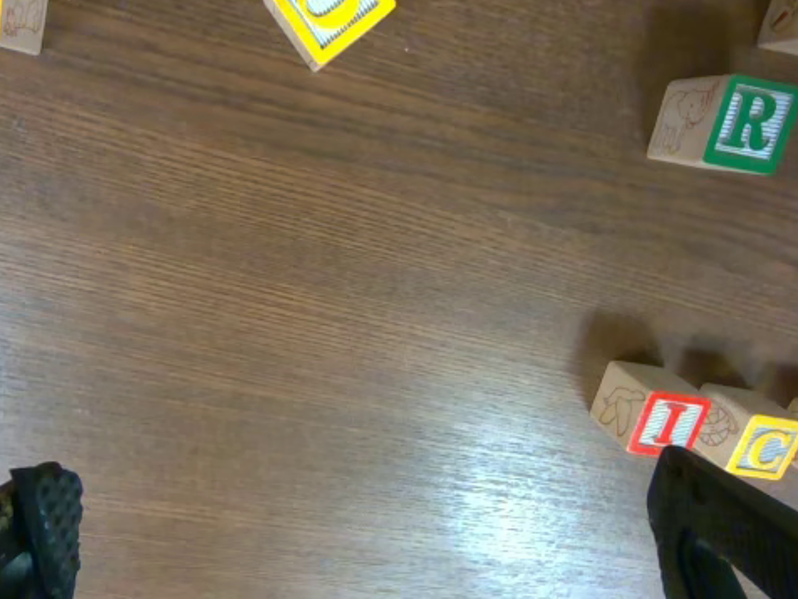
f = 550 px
the block near (728, 113) left/right of gripper	right
forward reach from the jaw tips to the block near (728, 113)	126 mm
the block near (728, 113) up/down offset (gripper frame)	47 mm up
